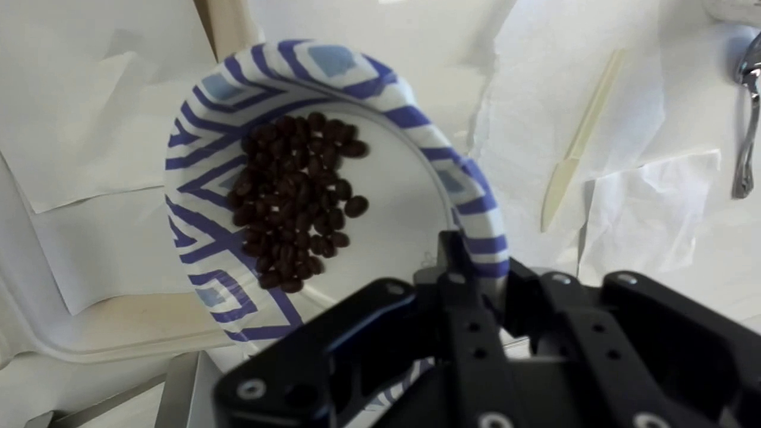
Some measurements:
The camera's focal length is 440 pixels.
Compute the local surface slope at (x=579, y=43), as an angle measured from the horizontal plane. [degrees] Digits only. 0
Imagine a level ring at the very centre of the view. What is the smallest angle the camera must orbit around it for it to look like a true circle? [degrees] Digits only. 30
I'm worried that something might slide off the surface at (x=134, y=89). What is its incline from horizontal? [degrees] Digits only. 2
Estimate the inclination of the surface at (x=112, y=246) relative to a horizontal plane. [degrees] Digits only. 4
